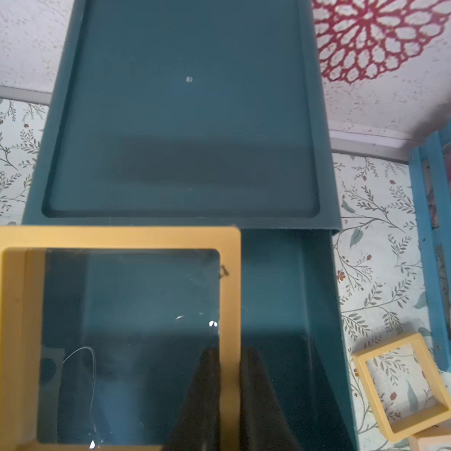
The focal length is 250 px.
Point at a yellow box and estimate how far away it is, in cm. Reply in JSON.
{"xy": [441, 412], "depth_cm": 30.5}
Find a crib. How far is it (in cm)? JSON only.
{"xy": [446, 237], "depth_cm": 33.0}
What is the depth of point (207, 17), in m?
0.210
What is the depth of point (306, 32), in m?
0.198
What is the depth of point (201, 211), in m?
0.163
